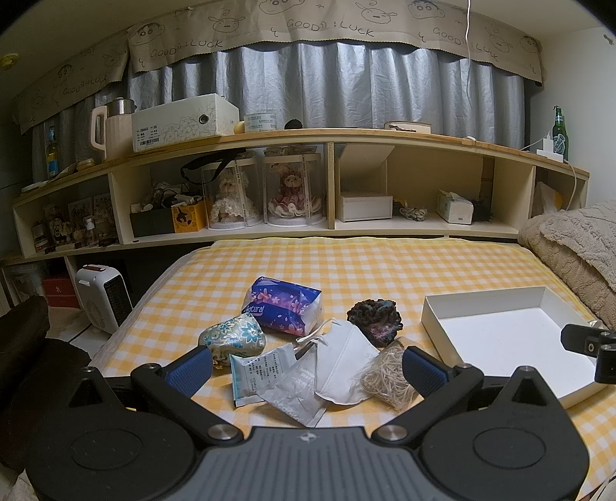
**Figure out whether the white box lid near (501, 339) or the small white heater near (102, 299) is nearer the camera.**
The white box lid.

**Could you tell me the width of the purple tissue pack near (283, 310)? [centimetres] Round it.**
8cm.

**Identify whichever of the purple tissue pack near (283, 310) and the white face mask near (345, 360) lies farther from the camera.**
The purple tissue pack.

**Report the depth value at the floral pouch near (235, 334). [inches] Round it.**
15in.

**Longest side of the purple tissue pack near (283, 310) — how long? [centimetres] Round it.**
13cm.

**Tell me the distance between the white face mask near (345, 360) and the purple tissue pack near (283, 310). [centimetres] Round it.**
13cm.

